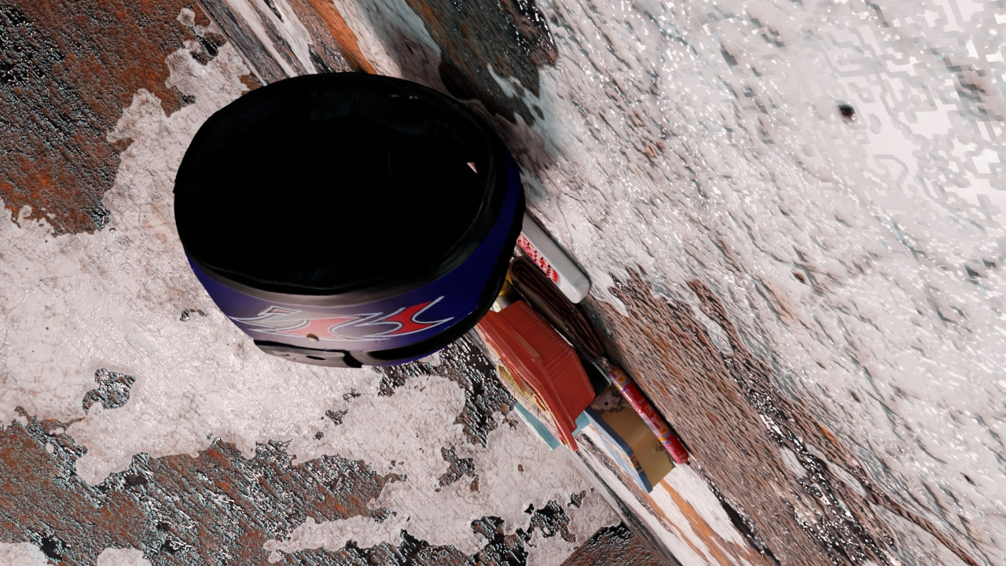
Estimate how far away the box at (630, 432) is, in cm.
93.4
